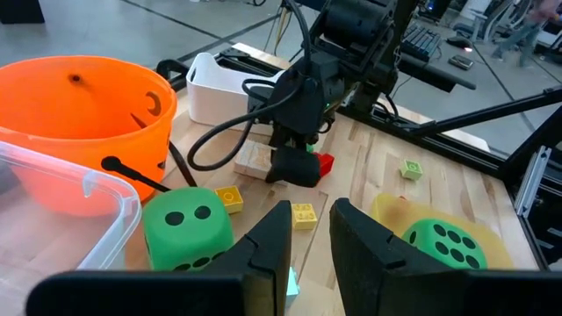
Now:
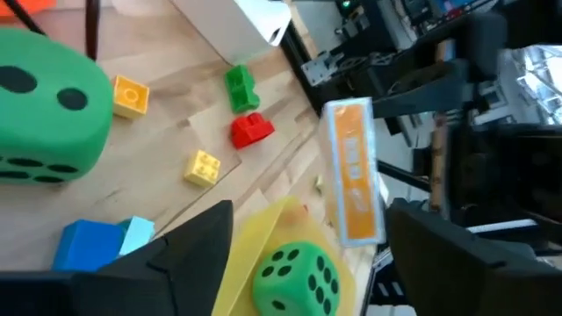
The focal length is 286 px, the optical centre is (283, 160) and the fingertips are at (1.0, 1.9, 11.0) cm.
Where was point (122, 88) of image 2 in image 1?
[221, 195]
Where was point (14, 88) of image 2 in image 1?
[175, 223]
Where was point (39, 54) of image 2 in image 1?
[176, 199]
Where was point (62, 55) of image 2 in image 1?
[185, 193]
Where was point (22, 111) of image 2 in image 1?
[185, 232]
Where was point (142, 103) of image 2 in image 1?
[237, 196]
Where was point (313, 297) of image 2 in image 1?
[450, 259]
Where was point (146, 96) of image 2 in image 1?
[237, 192]
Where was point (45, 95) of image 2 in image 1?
[189, 218]
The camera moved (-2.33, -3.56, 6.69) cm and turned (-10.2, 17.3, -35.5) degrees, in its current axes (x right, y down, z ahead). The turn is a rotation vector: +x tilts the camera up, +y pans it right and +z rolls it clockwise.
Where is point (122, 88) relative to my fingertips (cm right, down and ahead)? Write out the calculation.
Match in image 1: (221, 195)
Lens distortion: small, but there's too little parallax to triangulate reliably
Depth ~ 27.3 cm
Right of the camera ~ -15.6 cm
Down from the camera ~ -7.0 cm
Offset = (right, down, depth) - fingertips = (-15.6, -7.0, 27.3) - (1.0, 1.9, 11.0) = (-16.6, -8.9, 16.3) cm
Between the fingers? no
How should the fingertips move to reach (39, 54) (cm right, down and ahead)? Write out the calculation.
Match in image 1: (176, 199)
Lens distortion: small
With the camera's turn undone = (176, 199) rotated by (10.2, -17.3, 35.5) degrees = (78, 40)
Shift in x = 78 - 39 = 39 px
Pixels from centre = 78 - 283 = -205 px
Depth = (focal length * move right - pixels from centre * move ahead) / shift = (286 * (-2.33) - (-205) * 6.69) / 39 = (-666.38 - (-1371.45)) / 39 = 705.07 / 39 = 18.1 cm
Right of the camera ~ -15.7 cm
Down from the camera ~ -6.8 cm
Offset = (right, down, depth) - fingertips = (-15.7, -6.8, 18.1) - (1.0, 1.9, 11.0) = (-16.7, -8.7, 7.1) cm
Between the fingers? no
